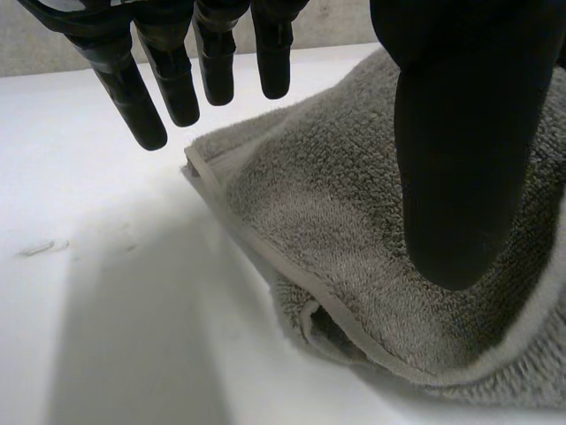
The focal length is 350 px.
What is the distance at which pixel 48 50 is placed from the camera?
60.5 centimetres

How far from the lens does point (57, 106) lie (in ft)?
1.507

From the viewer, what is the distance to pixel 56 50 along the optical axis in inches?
24.00

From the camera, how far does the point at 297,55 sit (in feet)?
2.343

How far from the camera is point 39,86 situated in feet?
1.796

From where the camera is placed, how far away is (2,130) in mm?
390

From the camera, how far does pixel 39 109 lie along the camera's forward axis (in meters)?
0.450

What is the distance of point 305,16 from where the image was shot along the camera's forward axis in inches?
29.56

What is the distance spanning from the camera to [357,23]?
80.6 centimetres
